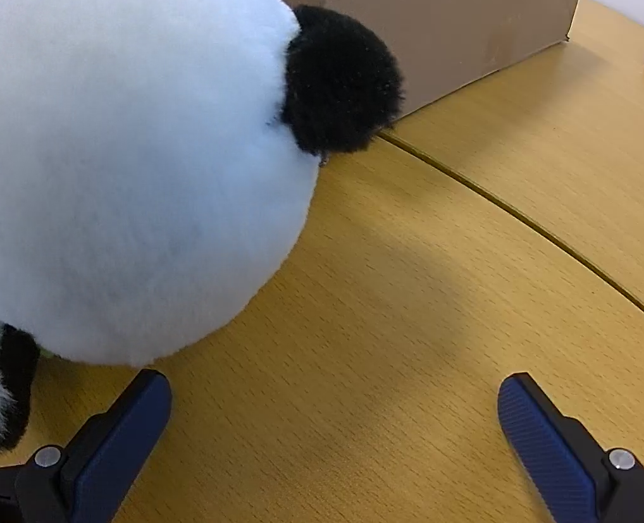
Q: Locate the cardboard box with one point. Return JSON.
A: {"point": [456, 11]}
